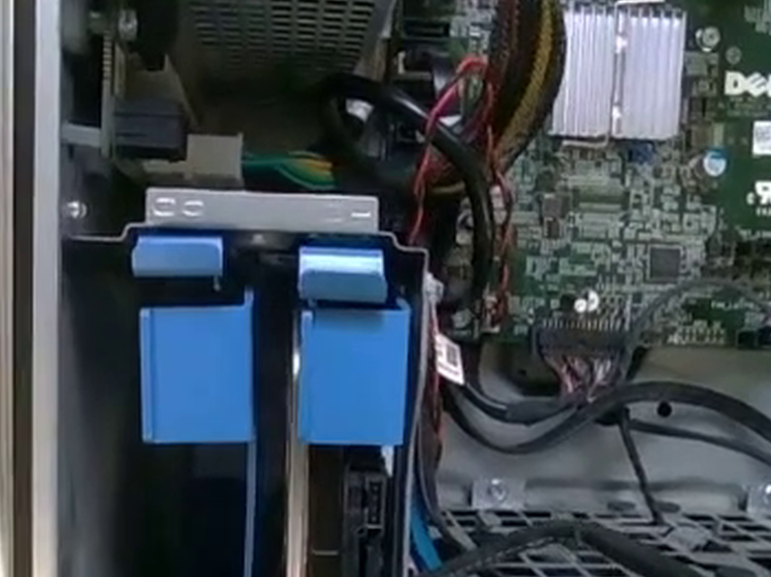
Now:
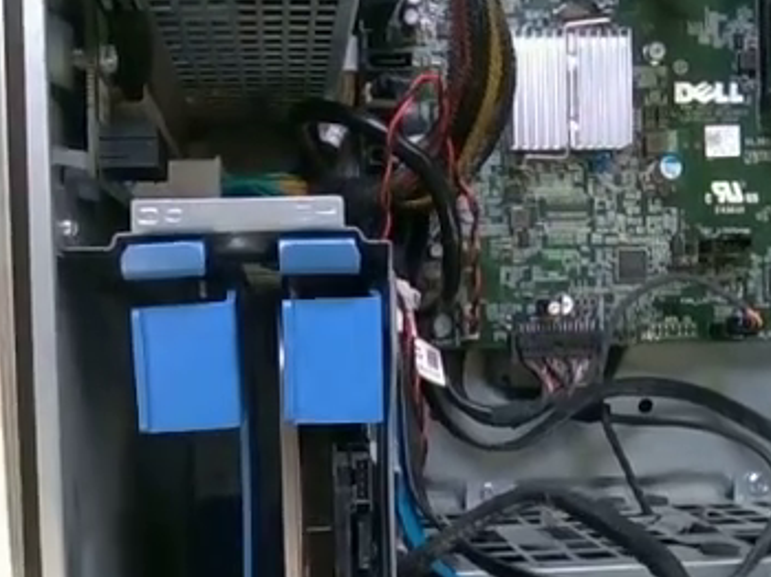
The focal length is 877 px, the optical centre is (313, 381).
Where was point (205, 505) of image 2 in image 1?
[202, 487]
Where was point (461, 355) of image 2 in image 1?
[478, 346]
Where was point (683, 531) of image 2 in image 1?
[697, 549]
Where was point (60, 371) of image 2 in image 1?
[61, 374]
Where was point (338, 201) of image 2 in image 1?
[372, 202]
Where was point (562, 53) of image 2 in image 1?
[611, 33]
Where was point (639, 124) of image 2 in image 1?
[685, 115]
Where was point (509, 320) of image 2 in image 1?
[532, 314]
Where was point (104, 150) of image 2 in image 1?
[119, 128]
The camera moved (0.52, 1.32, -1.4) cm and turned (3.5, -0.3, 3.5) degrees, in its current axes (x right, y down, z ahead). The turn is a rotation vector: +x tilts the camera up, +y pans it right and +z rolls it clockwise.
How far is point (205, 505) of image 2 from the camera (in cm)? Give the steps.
Match in image 1: (202, 487)
Lens distortion: small
Without the rotation = (202, 487) rotated by (-3.5, 0.3, -3.5) degrees = (214, 548)
Disparity in y = 548 − 505 = 43 px
Pixels from centre = 548 − 381 = 167 px
Depth = (focal length × move down − pixels from centre × move ahead) ÷ disparity = (877 × 1.32 − 167 × (-1.4)) ÷ 43 = (1157.64 − (-233.8)) ÷ 43 = 1391.44 ÷ 43 = 32.4 cm
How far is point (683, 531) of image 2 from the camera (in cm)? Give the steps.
Match in image 1: (697, 549)
Lens distortion: small
Without the rotation = (697, 549) rotated by (-3.5, 0.3, -3.5) degrees = (719, 581)
Disparity in y = 581 − 531 = 50 px
Pixels from centre = 581 − 381 = 200 px
Depth = (focal length × move down − pixels from centre × move ahead) ÷ disparity = (877 × 1.32 − 200 × (-1.4)) ÷ 50 = (1157.64 − (-280)) ÷ 50 = 1437.64 ÷ 50 = 28.8 cm
